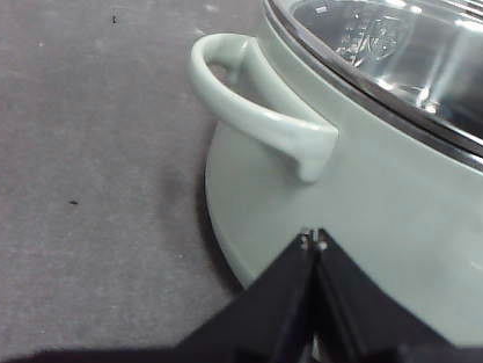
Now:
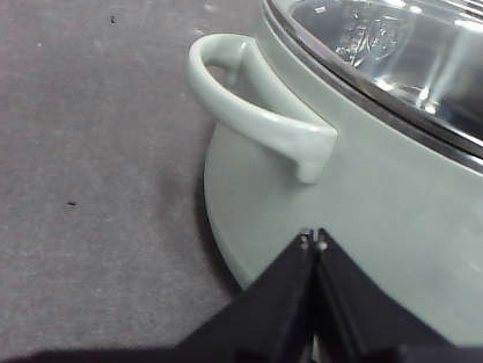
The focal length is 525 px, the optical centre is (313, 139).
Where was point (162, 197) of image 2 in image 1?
[163, 196]
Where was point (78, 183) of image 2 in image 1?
[79, 182]
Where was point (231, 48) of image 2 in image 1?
[232, 47]
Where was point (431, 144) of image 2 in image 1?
[432, 143]
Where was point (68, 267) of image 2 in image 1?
[70, 265]
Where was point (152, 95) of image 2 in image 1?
[153, 95]
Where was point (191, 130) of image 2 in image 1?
[192, 130]
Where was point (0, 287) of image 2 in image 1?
[2, 285]
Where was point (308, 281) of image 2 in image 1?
on the gripper
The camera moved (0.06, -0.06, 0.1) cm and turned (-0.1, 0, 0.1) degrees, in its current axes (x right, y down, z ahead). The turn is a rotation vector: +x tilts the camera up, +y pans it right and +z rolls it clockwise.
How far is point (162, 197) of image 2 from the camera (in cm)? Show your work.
Match in image 1: (163, 196)
Lens distortion: small
Without the rotation = (163, 196) rotated by (0.1, 0, -0.1) degrees = (163, 195)
Parallax in y = 195 - 197 = -2 px, too small to triangulate
Depth by eye ≈ 30.8 cm
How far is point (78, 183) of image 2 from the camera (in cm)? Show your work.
Match in image 1: (79, 182)
Lens distortion: small
Without the rotation = (79, 182) rotated by (0.1, 0, -0.1) degrees = (79, 181)
Parallax in y = 181 - 183 = -2 px, too small to triangulate
Depth by eye ≈ 29.7 cm
